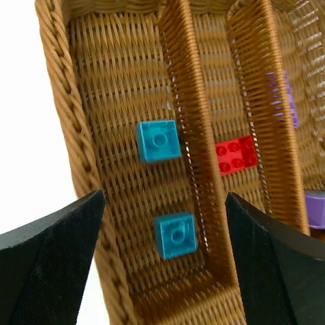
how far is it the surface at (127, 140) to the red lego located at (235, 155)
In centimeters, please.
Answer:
That's roughly 10.3 cm.
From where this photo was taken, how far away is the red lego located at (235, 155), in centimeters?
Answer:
Roughly 25.5 cm from the viewpoint.
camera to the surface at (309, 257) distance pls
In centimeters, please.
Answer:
I'd say 5.9 cm.
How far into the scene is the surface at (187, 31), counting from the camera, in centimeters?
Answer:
Roughly 20.3 cm from the viewpoint.
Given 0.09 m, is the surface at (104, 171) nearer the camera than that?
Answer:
no
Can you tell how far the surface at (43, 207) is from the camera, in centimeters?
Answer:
The surface at (43, 207) sits about 22.1 cm away.
